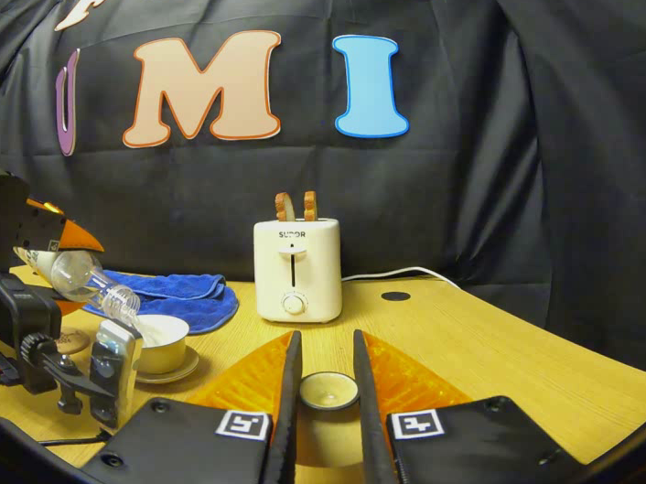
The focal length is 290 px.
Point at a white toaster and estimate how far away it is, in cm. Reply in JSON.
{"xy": [296, 244], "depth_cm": 40.4}
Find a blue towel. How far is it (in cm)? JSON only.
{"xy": [189, 297], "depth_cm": 45.1}
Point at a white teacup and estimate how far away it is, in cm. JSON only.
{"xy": [161, 327], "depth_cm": 24.4}
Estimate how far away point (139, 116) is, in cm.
57.0
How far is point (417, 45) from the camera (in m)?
0.646
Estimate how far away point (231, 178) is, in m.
0.624
